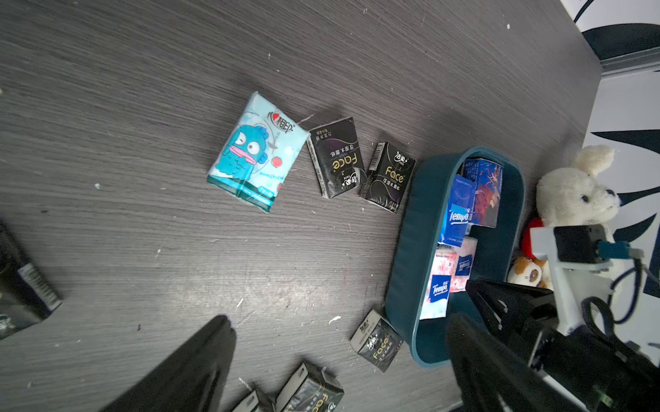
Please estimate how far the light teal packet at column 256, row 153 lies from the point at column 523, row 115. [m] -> 0.460
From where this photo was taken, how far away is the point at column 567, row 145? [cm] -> 50.2
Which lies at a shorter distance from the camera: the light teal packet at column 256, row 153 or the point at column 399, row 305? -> light teal packet at column 256, row 153
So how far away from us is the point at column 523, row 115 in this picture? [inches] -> 15.8
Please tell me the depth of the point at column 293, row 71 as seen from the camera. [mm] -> 210
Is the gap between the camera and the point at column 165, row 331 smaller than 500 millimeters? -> yes
